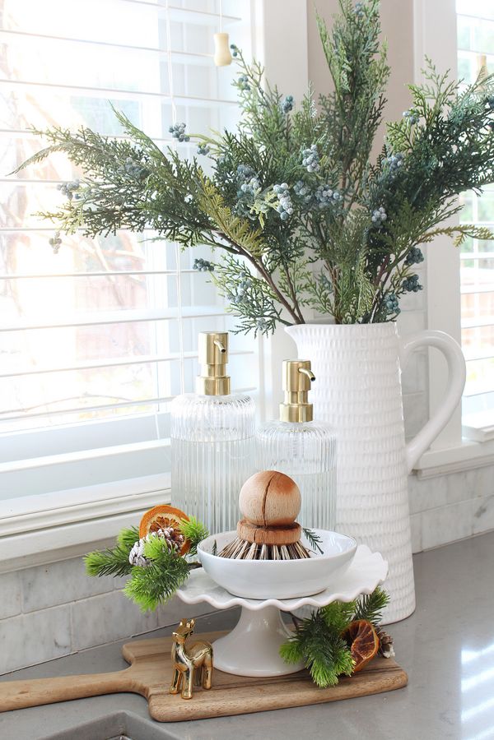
front-most of the point at [304, 56], the pine sprig located at [328, 636]: the pine sprig located at [328, 636]
camera range to the white cake stand located at [267, 616]: 1.22 meters
the glass soap dispenser located at [212, 441]–the white ceramic pitcher located at [375, 432] distance: 0.19 meters
the white ceramic pitcher located at [375, 432] depth: 1.35 meters
the white ceramic bowl located at [278, 569]/the point at [373, 435] farther from lens: the point at [373, 435]
the glass soap dispenser located at [212, 441] depth (from camera): 1.26 meters
real distance the white ceramic bowl located at [278, 569] to the pine sprig located at [328, 636]: 0.10 meters
the point at [371, 316] camera range: 1.36 meters
